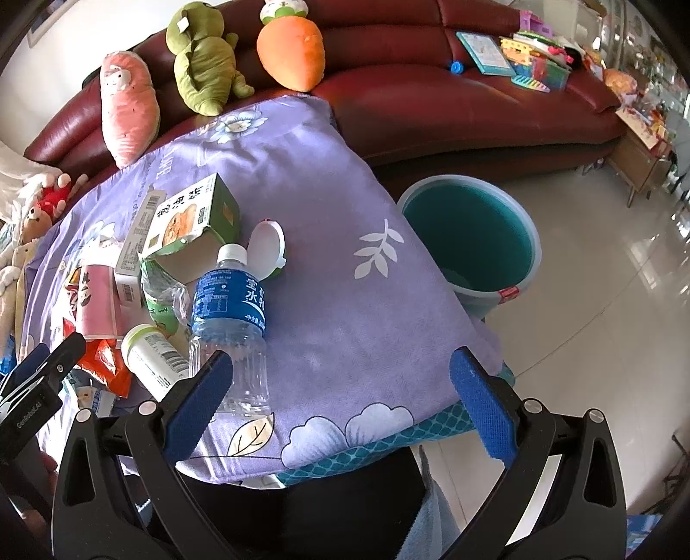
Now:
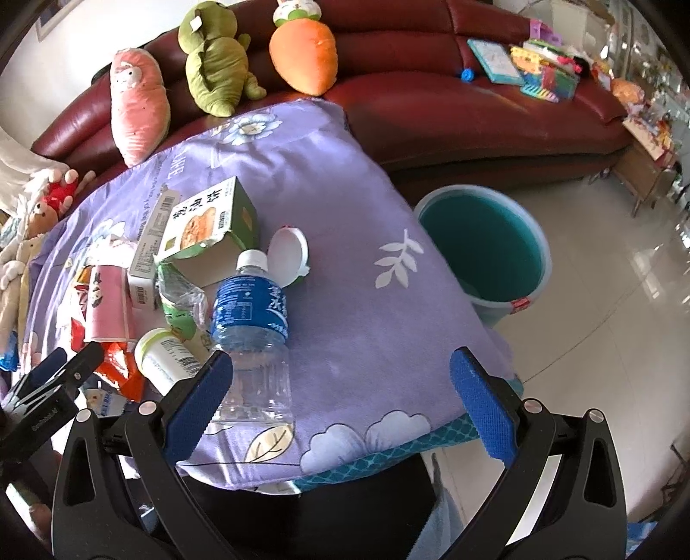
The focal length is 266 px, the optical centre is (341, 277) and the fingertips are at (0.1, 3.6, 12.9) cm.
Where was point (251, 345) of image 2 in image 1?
[231, 337]
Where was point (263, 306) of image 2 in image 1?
[240, 298]
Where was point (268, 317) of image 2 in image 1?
[244, 309]
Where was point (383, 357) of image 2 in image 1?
[362, 349]
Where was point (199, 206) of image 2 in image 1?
[181, 203]
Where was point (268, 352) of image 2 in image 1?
[243, 345]
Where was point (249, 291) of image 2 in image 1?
[225, 284]
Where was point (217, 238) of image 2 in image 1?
[197, 233]
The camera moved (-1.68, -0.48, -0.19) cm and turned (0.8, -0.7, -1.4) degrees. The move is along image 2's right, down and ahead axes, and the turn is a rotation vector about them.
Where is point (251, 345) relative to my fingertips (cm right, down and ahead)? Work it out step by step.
Match in image 1: (231, 337)
Lens distortion: too large to triangulate
Depth by eye ~ 18.0 cm
Right of the camera ~ -6.5 cm
Down from the camera ~ 4.9 cm
Offset = (right, down, depth) - fingertips = (-6.5, 4.9, 18.0) - (0.1, 3.6, 12.9) = (-6.6, 1.3, 5.1) cm
Between the fingers? no
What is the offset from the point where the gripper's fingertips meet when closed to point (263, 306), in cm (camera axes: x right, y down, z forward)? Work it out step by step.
Match in image 1: (240, 298)
Lens distortion: too large to triangulate
Depth by eye ~ 19.5 cm
Right of the camera ~ -5.9 cm
Down from the camera ~ 2.2 cm
Offset = (right, down, depth) - fingertips = (-5.9, 2.2, 19.5) - (0.1, 3.6, 12.9) = (-6.0, -1.4, 6.6) cm
Between the fingers? no
